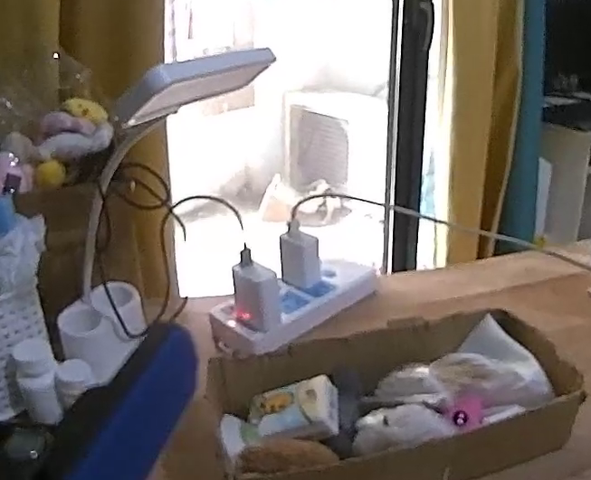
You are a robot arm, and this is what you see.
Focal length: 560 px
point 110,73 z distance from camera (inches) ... 23.5
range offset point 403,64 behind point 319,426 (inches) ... 37.7
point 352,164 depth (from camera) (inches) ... 80.1
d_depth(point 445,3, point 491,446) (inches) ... 29.2
